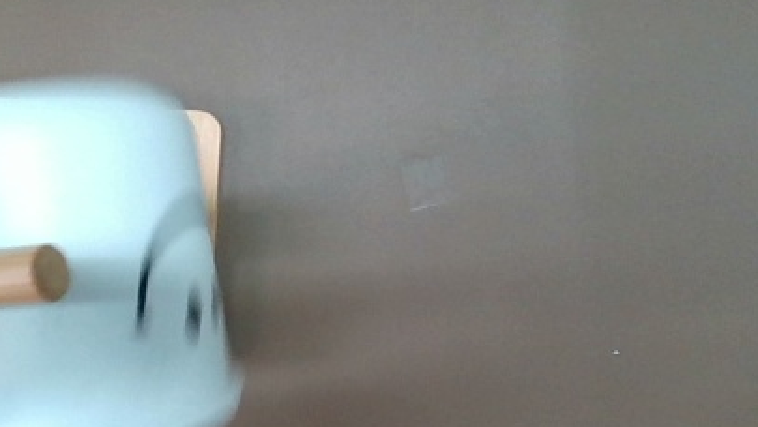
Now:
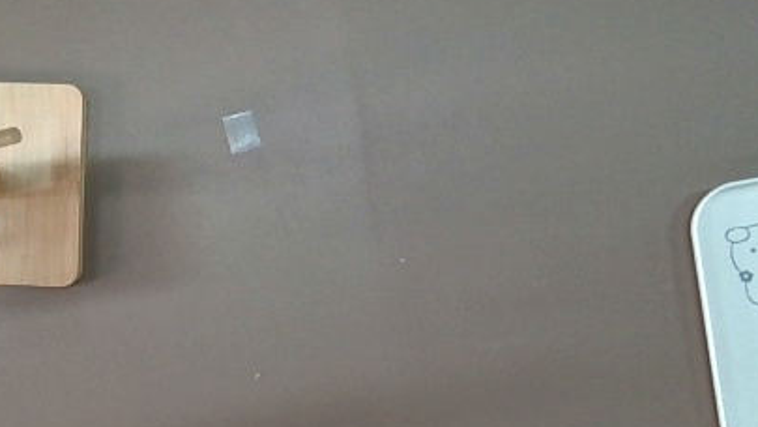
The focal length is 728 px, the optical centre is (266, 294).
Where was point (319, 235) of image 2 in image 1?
[519, 317]
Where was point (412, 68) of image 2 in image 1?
[654, 107]
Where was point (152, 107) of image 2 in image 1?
[311, 145]
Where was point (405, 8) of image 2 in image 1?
[650, 27]
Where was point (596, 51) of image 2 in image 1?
out of view
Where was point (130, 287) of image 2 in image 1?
[273, 375]
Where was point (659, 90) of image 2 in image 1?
out of view
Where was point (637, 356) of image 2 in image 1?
out of view
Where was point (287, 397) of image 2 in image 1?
out of view
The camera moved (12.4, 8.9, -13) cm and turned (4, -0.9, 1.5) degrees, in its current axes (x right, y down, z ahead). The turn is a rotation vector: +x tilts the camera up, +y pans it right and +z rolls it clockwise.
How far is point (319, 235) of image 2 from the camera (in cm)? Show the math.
Same point in image 1: (519, 317)
Lens distortion: small
With the camera's turn undone = (519, 317) rotated by (-4, 0.9, -1.5) degrees = (534, 361)
Disparity in x = 534 - 319 = 215 px
Pixels from centre = 534 - 266 = 268 px
Depth = (focal length * move right - pixels from centre * move ahead) / disparity = (728 * 12.4 - 268 * (-13)) / 215 = (9027.2 - (-3484)) / 215 = 12511.2 / 215 = 58.2 cm
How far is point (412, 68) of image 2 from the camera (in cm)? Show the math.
Same point in image 1: (654, 107)
Lens distortion: small
With the camera's turn undone = (654, 107) rotated by (-4, 0.9, -1.5) degrees = (658, 149)
Disparity in x = 658 - 412 = 246 px
Pixels from centre = 658 - 266 = 392 px
Depth = (focal length * move right - pixels from centre * move ahead) / disparity = (728 * 12.4 - 392 * (-13)) / 246 = (9027.2 - (-5096)) / 246 = 14123.2 / 246 = 57.4 cm
